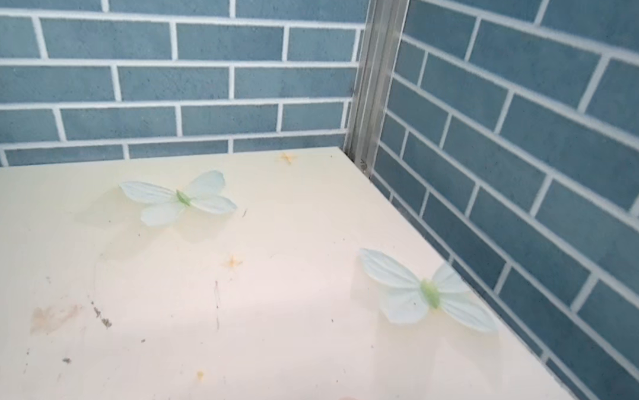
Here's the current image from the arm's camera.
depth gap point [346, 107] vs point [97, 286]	0.252 m
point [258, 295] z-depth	0.296 m
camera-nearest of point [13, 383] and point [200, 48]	point [13, 383]
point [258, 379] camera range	0.237 m
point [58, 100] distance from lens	0.401 m
